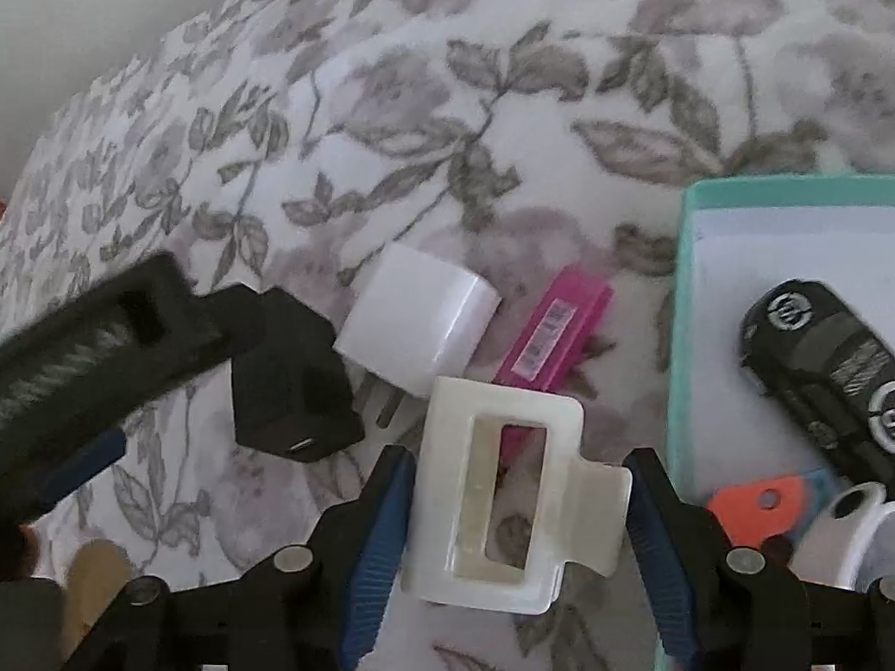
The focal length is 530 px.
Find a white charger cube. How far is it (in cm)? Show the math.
Pixel: (418, 316)
Endpoints: (385, 379), (447, 261)
Size in the image = √((447 − 385)² + (379 − 261)²) = 133 px
Real size ≈ 4.2 cm
Distance = focal length × real size ÷ size in the image = 530 × 4.2 ÷ 133 = 16.7 cm
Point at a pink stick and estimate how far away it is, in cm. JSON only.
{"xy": [556, 337], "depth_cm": 16.5}
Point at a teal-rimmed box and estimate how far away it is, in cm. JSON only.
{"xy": [685, 316], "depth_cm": 14.0}
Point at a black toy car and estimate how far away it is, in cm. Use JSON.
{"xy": [845, 389], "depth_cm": 11.4}
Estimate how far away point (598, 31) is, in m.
0.216
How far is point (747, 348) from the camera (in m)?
0.140
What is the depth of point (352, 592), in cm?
7.1
